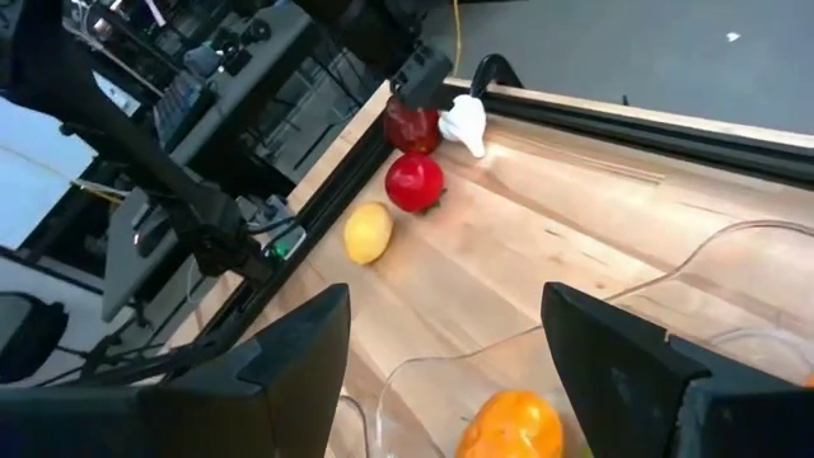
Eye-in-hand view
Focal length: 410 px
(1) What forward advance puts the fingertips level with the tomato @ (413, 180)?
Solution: 375 millimeters
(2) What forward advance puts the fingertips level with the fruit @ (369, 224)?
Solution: 368 millimeters
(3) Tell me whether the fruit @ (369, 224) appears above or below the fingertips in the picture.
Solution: above
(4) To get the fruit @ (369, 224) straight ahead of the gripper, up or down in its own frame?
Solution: down
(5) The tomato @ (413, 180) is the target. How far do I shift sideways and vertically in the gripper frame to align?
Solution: left by 11 millimeters, down by 57 millimeters
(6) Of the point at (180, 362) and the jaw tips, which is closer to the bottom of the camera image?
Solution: the point at (180, 362)
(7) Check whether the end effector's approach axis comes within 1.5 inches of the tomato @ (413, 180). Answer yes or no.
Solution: no
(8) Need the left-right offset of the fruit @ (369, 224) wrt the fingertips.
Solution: left by 64 millimeters
